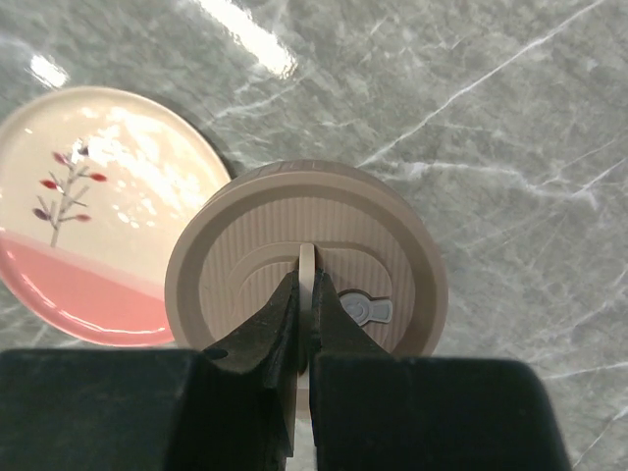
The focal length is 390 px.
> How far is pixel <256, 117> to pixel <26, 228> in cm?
20.7 cm
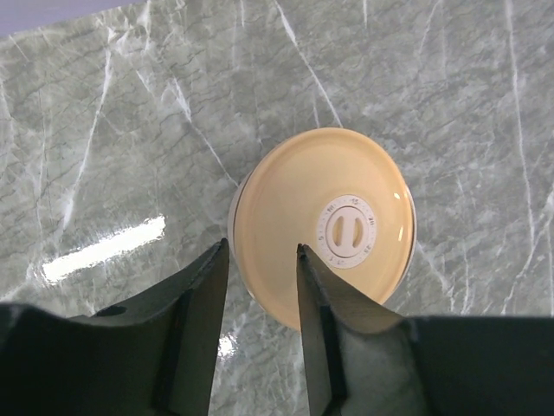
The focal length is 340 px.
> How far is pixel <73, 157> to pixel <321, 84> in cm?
18.9 cm
